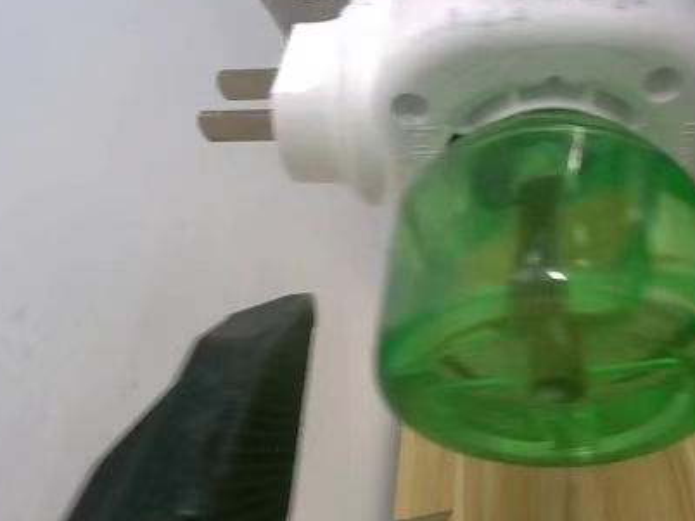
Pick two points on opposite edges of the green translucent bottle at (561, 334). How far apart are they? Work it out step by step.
Physical size ~ 4.6 cm
Endpoints: (561, 111), (561, 464)
Apparent size = 464 - 111 = 353 px
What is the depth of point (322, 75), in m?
0.10
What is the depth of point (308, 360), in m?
0.08
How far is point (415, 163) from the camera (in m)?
0.10
